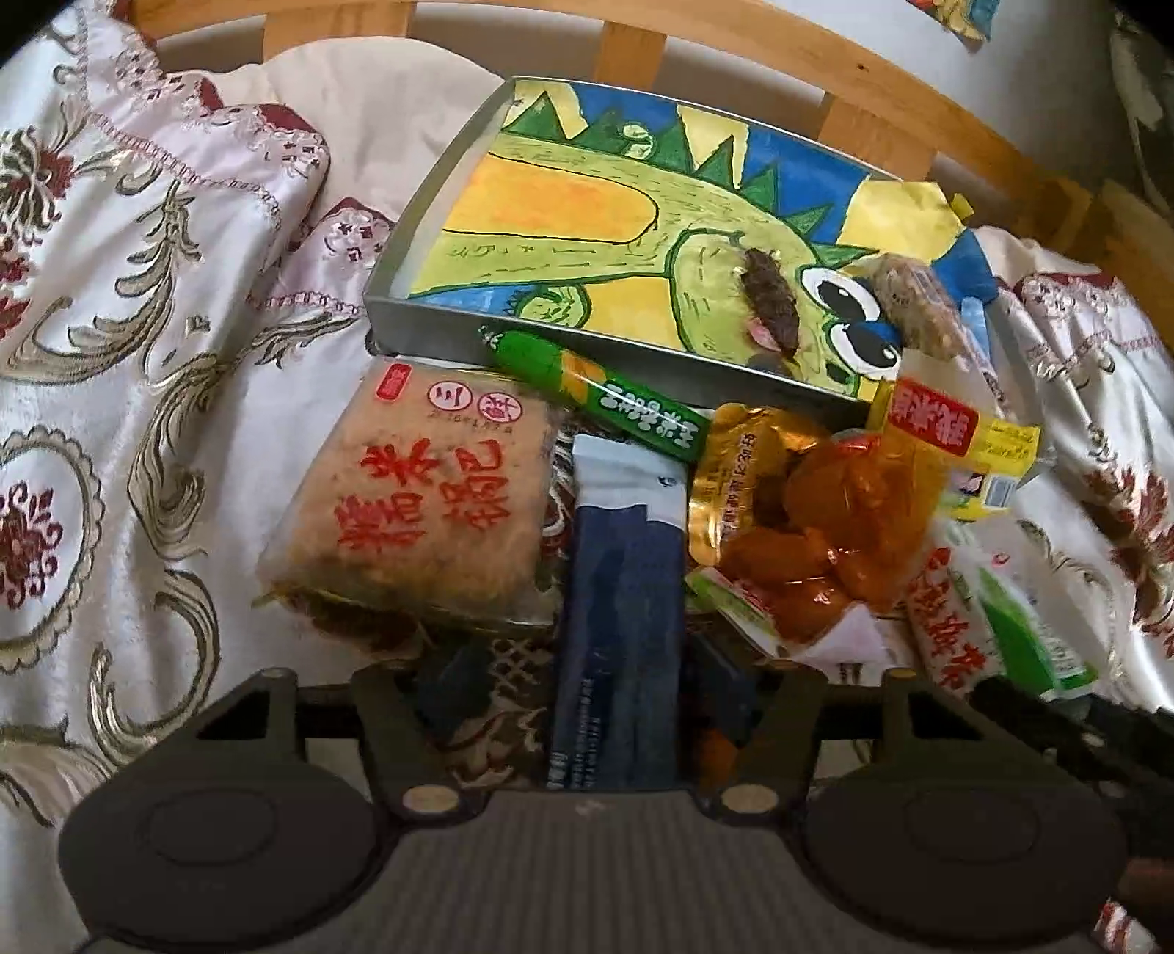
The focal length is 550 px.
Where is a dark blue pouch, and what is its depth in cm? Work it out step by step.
Position in the image: (624, 586)
Opposite edges: (563, 612), (683, 616)
Apparent size = sqrt((683 - 563)**2 + (616 - 612)**2) = 120 px
Real size ~ 3.6 cm
Distance = focal length * real size / apparent size = 550 * 3.6 / 120 = 16.5 cm
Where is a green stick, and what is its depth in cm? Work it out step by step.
Position in the image: (609, 395)
Opposite edges: (488, 340), (704, 444)
Apparent size = sqrt((704 - 488)**2 + (444 - 340)**2) = 240 px
Real size ~ 9.0 cm
Distance = focal length * real size / apparent size = 550 * 9.0 / 240 = 20.6 cm
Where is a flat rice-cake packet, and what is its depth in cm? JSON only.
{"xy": [433, 500], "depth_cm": 15.6}
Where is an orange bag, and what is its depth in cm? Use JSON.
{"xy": [821, 529], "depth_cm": 16.9}
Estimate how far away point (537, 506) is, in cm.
16.6
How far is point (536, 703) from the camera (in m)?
0.15
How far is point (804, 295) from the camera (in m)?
0.28
